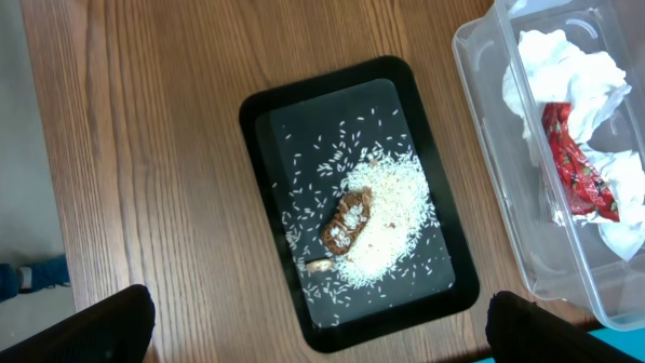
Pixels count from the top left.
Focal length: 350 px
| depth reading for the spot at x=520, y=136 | 0.39 meters |
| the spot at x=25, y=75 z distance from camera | 1.22 meters |
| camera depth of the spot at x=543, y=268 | 0.39 meters |
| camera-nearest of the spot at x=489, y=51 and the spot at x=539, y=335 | the spot at x=539, y=335 |
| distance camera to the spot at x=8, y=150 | 1.21 meters |
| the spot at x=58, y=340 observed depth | 0.06 meters |
